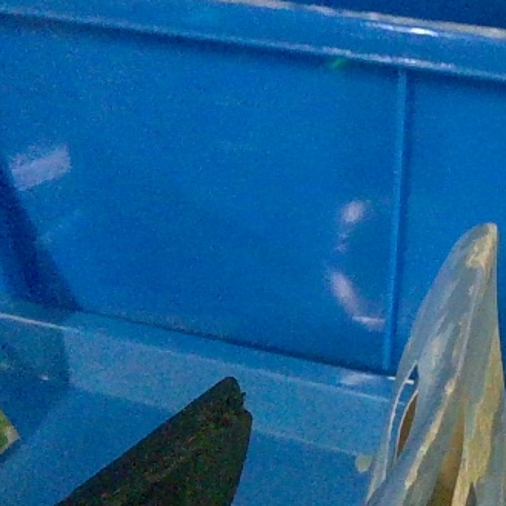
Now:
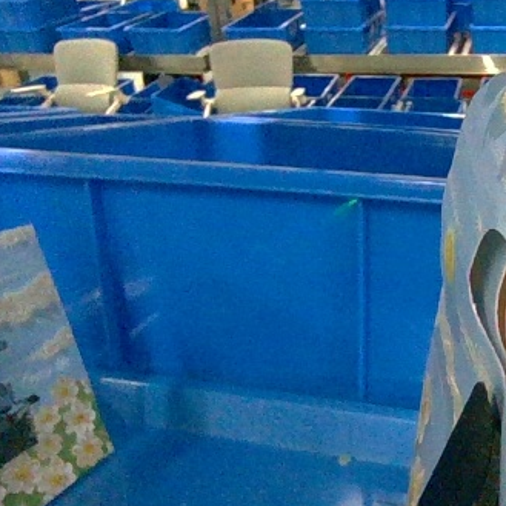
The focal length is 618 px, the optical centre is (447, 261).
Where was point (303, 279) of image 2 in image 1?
[301, 192]
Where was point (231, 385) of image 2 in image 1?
[193, 332]
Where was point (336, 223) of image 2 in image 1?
[358, 106]
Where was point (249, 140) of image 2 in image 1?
out of view
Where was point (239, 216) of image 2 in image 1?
[188, 82]
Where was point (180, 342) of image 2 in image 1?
[111, 270]
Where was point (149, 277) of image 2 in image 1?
[49, 173]
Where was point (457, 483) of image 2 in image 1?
on the gripper
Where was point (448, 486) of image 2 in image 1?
on the gripper
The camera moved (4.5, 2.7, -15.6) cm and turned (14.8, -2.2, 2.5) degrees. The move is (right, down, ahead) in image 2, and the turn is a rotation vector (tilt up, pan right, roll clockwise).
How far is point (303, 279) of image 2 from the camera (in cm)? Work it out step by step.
In image 1: (301, 192)
Lens distortion: small
With the camera's turn undone = (301, 192) rotated by (-14.8, 2.2, -2.5) degrees = (326, 358)
Shift in y = 358 − 279 = 79 px
Pixels from centre = 358 − 261 = 97 px
Depth = (focal length × move down − pixels from centre × move ahead) / shift = (618 × 2.7 − 97 × (-15.6)) / 79 = (1668.6 − (-1513.2)) / 79 = 3181.8 / 79 = 40.3 cm
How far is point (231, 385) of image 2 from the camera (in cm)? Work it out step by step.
In image 1: (193, 332)
Lens distortion: small
With the camera's turn undone = (193, 332) rotated by (-14.8, 2.2, -2.5) degrees = (211, 512)
Shift in y = 512 − 385 = 127 px
Pixels from centre = 512 − 261 = 251 px
Depth = (focal length × move down − pixels from centre × move ahead) / shift = (618 × 2.7 − 251 × (-15.6)) / 127 = (1668.6 − (-3915.6)) / 127 = 5584.2 / 127 = 44.0 cm
